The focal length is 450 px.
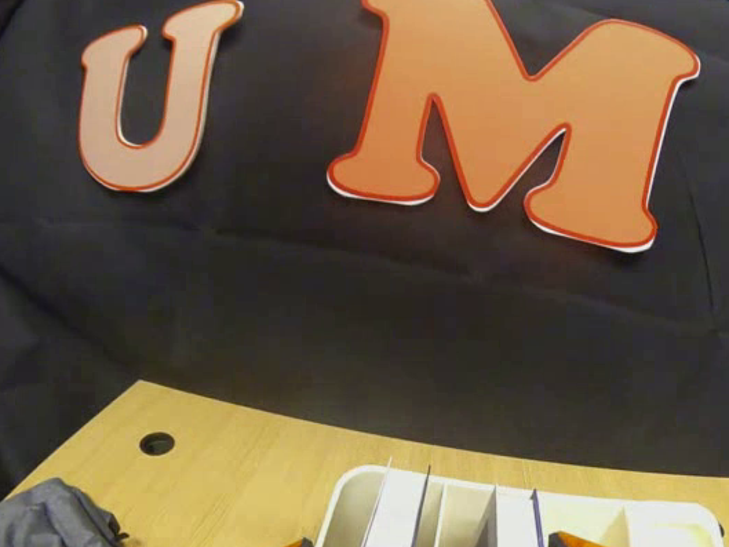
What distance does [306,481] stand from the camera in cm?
50.2

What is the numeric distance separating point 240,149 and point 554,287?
40.2cm

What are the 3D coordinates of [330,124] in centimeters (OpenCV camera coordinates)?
(-4.0, -18.6, 45.8)

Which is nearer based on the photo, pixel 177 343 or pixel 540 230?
pixel 540 230

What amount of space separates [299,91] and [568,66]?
0.279 m

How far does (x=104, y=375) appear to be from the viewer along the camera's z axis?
2.318 feet

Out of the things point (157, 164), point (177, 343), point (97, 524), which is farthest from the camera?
point (177, 343)

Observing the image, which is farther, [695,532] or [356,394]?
[356,394]

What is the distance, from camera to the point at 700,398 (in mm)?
454

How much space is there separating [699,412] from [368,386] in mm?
481

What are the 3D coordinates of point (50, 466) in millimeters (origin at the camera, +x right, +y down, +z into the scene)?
(-470, 274, 462)

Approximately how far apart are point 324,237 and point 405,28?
0.285m

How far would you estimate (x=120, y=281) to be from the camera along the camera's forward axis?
2.025 feet

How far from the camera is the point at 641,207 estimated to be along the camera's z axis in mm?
395

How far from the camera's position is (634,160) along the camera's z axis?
0.380 m

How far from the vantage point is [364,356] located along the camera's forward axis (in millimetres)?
562

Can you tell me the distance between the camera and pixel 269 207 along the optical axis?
20.32 inches

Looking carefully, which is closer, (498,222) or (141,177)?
(498,222)

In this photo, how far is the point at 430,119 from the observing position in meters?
0.425

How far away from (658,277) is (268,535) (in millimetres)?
553

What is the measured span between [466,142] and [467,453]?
1.547 feet

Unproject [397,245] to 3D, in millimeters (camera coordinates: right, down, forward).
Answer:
(36, -35, 490)

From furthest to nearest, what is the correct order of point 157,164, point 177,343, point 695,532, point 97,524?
1. point 177,343
2. point 157,164
3. point 97,524
4. point 695,532
